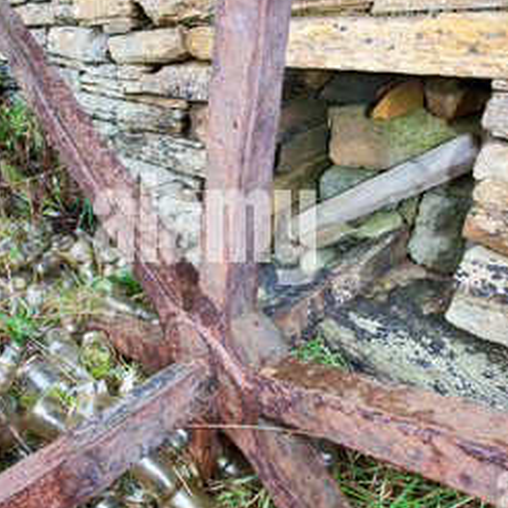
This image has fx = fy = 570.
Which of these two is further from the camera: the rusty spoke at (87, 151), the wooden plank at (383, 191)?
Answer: The wooden plank is the farther one.
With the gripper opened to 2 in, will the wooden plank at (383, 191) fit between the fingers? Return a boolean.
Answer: false
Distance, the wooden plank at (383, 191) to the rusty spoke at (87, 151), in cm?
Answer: I'd say 78.4 cm.
